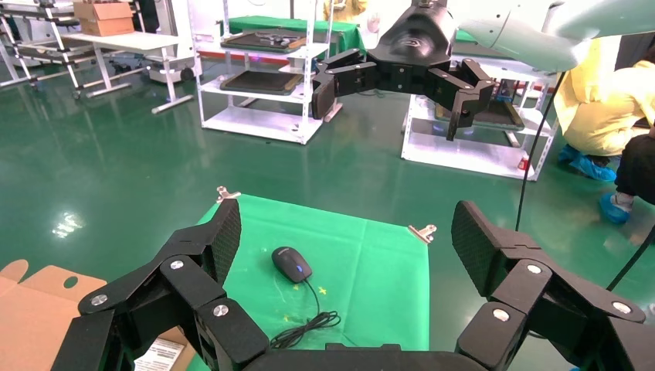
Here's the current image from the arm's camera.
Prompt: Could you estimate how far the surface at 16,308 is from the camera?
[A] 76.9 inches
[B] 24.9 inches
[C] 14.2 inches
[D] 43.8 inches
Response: [B] 24.9 inches

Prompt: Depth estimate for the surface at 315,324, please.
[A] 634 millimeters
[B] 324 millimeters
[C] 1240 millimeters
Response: [A] 634 millimeters

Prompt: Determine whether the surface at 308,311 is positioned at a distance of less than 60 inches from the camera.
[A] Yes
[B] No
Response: [A] Yes

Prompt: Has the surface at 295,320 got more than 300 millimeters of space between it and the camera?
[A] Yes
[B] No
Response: [A] Yes

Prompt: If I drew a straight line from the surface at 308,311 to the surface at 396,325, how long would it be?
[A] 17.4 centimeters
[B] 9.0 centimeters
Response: [A] 17.4 centimeters

